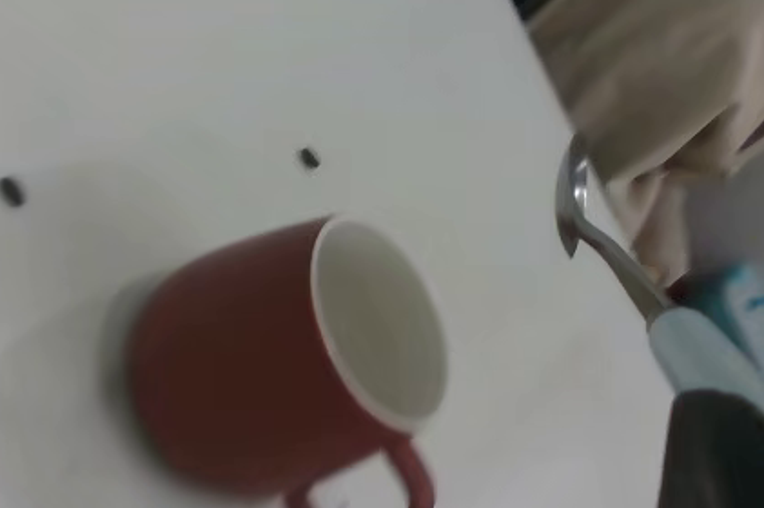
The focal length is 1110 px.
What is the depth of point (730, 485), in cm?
10.2
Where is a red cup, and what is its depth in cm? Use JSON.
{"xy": [287, 356], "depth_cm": 34.2}
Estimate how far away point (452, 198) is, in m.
0.663
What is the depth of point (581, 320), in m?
0.758
